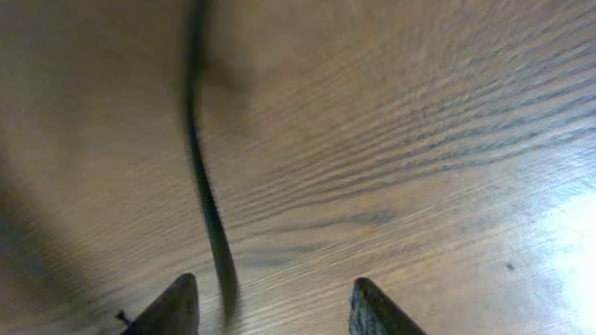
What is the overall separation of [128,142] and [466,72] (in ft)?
0.478

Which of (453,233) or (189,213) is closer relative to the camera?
(453,233)

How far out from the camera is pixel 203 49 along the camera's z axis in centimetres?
16.1

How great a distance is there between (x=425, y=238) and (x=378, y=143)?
44mm

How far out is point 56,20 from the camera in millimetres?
170

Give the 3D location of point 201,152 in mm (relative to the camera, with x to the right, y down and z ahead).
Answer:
(-43, -7, 175)

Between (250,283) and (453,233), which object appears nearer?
(453,233)

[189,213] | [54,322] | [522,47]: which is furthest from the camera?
[54,322]

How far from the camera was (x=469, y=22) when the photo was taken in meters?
0.139

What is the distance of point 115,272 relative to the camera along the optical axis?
208 millimetres

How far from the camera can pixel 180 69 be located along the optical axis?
0.166m

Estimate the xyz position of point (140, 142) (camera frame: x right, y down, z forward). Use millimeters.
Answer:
(-73, -12, 181)

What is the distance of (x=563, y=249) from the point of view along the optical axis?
157mm

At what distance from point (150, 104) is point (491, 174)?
143 mm

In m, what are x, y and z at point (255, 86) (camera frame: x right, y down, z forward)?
(-0.018, -0.033, 0.161)

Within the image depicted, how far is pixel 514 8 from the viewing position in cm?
13.5

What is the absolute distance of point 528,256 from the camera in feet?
0.526

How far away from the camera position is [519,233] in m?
0.158

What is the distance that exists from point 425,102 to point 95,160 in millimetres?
152

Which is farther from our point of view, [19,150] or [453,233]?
[19,150]

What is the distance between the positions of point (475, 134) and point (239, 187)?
0.098m

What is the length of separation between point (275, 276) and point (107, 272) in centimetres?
9.3

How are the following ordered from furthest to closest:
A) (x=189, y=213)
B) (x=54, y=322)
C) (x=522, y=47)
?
(x=54, y=322)
(x=189, y=213)
(x=522, y=47)
